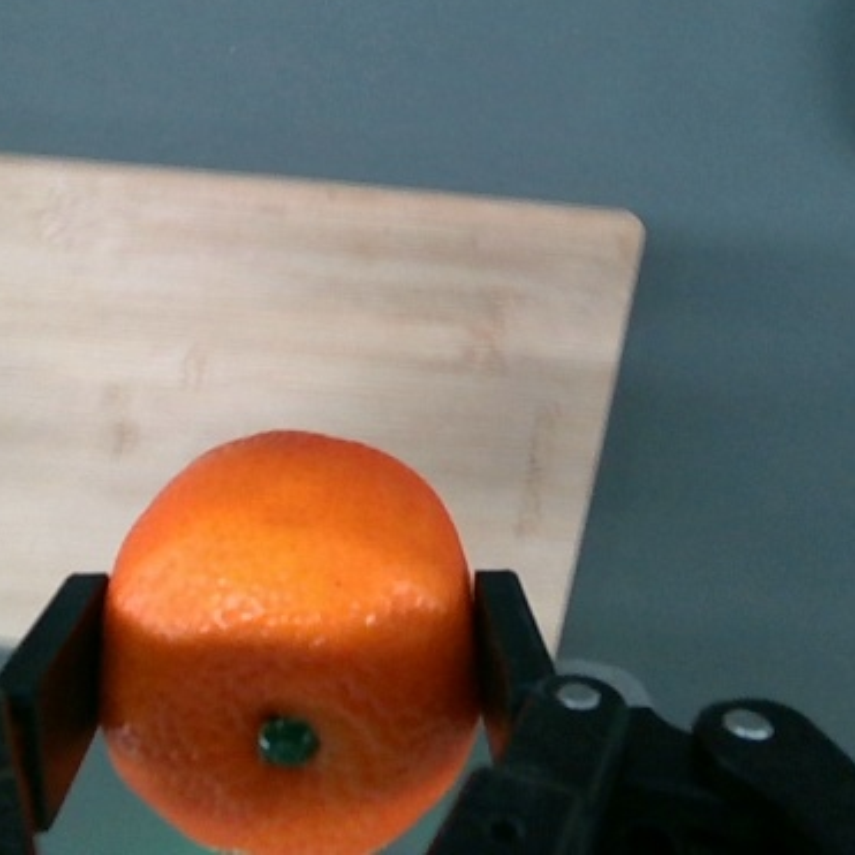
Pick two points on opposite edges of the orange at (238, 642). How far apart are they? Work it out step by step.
Real size ~ 5.9 cm
Edges: (104, 642), (471, 642)
Apparent size = 471 - 104 = 367 px
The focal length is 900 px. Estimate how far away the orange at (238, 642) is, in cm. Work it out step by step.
Depth = focal length * real size / apparent size = 900 * 5.9 / 367 = 14.5 cm
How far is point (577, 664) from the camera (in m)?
0.45
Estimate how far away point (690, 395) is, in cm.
40.4
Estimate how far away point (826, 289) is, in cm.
38.7
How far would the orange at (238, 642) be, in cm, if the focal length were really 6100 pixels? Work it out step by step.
Depth = focal length * real size / apparent size = 6100 * 5.9 / 367 = 98.1 cm
